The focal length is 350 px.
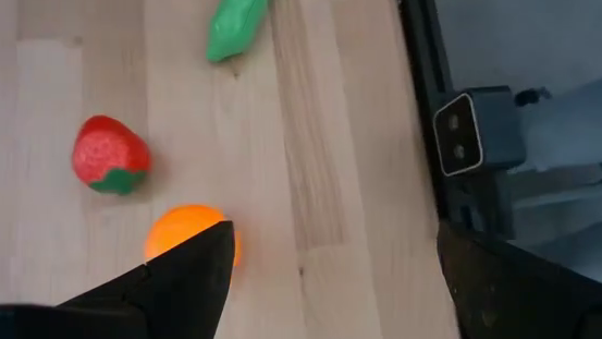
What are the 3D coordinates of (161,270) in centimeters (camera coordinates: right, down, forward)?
(-2.8, 2.1, 7.1)

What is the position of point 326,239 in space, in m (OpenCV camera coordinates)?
(0.017, 0.046, 0.234)

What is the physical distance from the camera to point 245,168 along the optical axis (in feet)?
0.796

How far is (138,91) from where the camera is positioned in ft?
0.827

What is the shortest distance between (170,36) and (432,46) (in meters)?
0.196

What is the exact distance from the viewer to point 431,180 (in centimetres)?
24.7

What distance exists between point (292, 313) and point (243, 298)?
0.033m

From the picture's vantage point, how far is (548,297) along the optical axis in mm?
63

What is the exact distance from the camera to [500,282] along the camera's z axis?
7.3 cm

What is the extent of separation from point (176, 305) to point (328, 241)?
0.171 m

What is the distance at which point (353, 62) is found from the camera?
264mm

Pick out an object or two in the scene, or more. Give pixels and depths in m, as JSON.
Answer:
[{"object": "green pod", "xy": [238, 19], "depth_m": 0.238}, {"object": "strawberry", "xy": [109, 156], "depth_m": 0.199}]

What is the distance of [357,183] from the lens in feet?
0.800

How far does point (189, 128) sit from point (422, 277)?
0.188m

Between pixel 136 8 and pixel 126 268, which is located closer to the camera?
pixel 126 268

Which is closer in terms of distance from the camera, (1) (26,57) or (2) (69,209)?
(2) (69,209)

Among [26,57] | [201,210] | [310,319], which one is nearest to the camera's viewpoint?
[201,210]

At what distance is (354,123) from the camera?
25.3 centimetres
